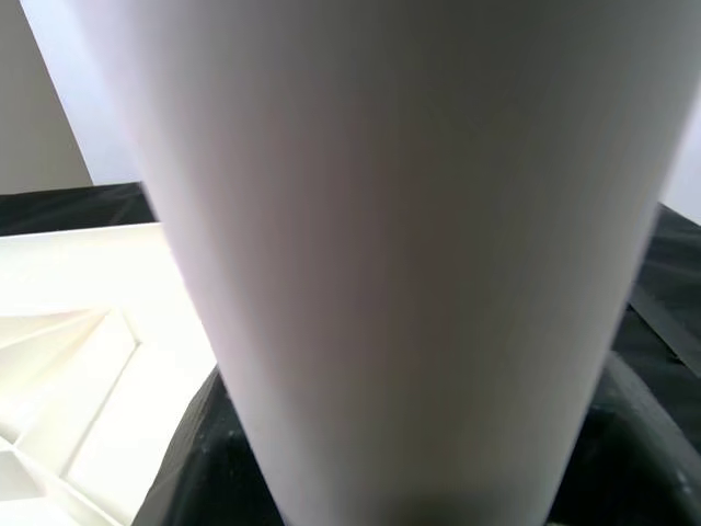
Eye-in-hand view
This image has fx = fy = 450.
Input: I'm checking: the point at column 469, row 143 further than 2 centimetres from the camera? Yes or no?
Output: yes
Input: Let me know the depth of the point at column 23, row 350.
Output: Depth: 30.3 centimetres.
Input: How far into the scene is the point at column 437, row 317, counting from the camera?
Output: Roughly 4.8 centimetres.
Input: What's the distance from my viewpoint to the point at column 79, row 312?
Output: The depth is 33.6 centimetres.
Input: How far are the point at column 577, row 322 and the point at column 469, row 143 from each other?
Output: Somewhere around 2.8 centimetres.
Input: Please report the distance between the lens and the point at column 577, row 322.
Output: 5.3 centimetres from the camera.
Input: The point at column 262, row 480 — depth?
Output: Around 6.7 centimetres.
